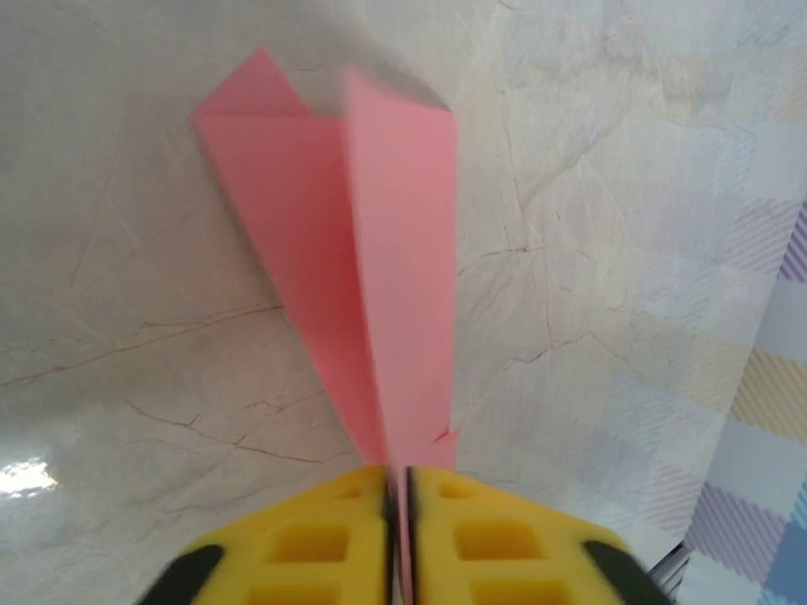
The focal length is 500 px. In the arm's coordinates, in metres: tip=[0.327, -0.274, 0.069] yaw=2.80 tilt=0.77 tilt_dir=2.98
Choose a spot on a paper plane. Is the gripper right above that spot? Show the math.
Paper plane: at (378, 252)
Where the gripper would land: (264, 397)
Offset right in the image ≈ 0.039 m
Offset up in the image ≈ 0.032 m
Image right, in the arm's axes = (cos(yaw), sin(yaw)) = (cos(2.80), sin(2.80)) = (-0.942, 0.335)
Image up, in the arm's axes = (-sin(yaw), cos(yaw)) = (-0.335, -0.942)
Move = offset right · image right + offset up · image up = 0.039 · (-0.942, 0.335) + 0.032 · (-0.335, -0.942) = (-0.047, -0.017) m
Target = tip + move = (0.327, -0.274) + (-0.047, -0.017) = (0.280, -0.291) m
Distance to move = √((-0.047)² + (-0.017)²) = 0.050 m
Lined up (within 0.02 m)? 0.050 ≥ 0.02, so no
